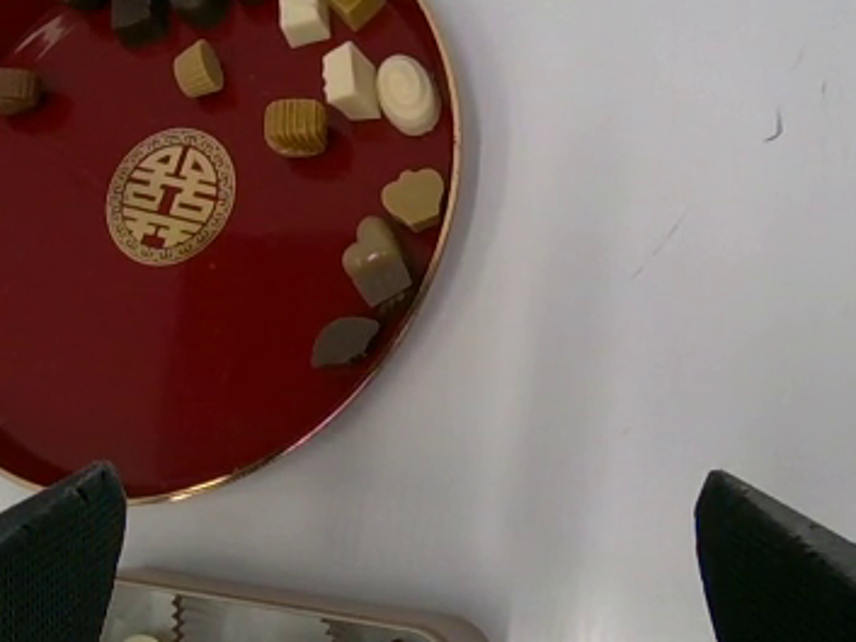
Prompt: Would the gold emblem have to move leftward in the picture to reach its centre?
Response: no

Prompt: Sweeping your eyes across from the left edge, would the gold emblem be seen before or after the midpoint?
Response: before

